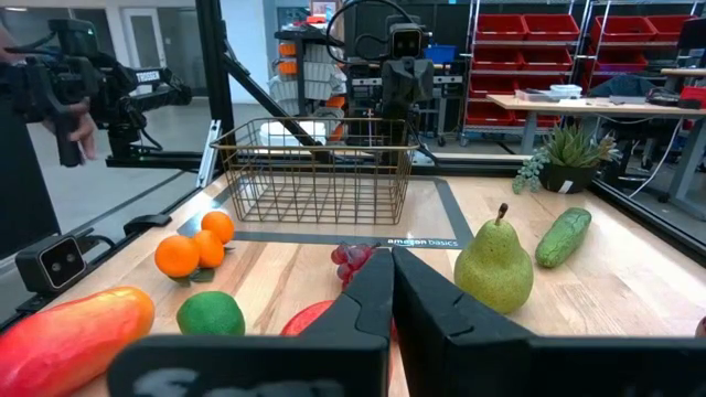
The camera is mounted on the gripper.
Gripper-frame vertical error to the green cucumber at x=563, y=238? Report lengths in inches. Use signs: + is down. 5.4
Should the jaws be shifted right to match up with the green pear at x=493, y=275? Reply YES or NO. YES
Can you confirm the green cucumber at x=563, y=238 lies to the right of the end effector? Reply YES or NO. YES
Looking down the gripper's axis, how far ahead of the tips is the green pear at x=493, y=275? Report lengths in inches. 7.1
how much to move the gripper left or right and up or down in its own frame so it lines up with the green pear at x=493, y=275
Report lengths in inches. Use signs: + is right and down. (4.5, 4.7)
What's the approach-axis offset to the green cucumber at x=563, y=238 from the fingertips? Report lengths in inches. 11.4
